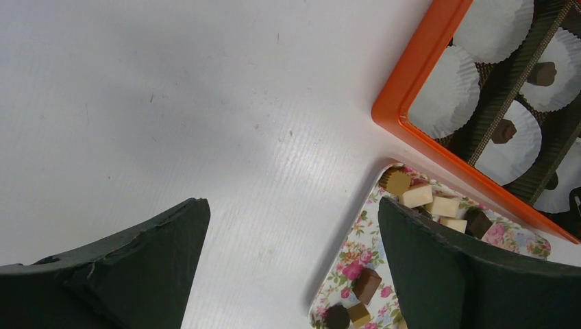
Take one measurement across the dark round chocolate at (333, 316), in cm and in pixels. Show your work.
Actual size ~ 2.7 cm
Endpoints: (325, 316), (349, 316)
Size in the image = 349 - 325 = 24 px
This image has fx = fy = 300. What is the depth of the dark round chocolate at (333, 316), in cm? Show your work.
Depth = focal length * actual size / size in the image = 300 * 2.7 / 24 = 33.8 cm
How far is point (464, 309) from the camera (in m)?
0.073
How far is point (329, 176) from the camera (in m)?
0.321
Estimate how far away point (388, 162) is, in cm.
33.4
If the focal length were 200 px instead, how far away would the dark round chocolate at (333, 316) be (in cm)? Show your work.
Depth = focal length * actual size / size in the image = 200 * 2.7 / 24 = 22.5 cm
